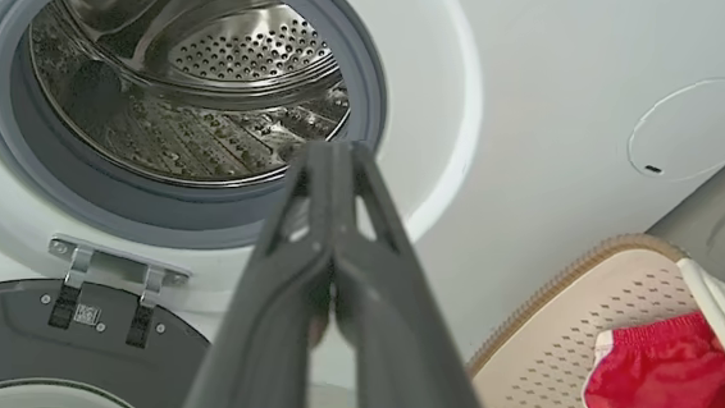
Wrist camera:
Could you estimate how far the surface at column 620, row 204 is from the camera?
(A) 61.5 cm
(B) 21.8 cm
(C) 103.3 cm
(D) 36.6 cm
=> A
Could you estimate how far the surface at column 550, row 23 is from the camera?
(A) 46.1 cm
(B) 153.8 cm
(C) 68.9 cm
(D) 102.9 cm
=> A
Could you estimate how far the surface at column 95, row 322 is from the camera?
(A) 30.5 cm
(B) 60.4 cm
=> B
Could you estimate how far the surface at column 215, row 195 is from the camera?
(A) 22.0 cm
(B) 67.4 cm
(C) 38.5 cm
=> B
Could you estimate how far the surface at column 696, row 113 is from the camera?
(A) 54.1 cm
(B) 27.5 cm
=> A
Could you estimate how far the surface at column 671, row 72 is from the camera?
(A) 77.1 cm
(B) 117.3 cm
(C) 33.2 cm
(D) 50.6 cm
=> D
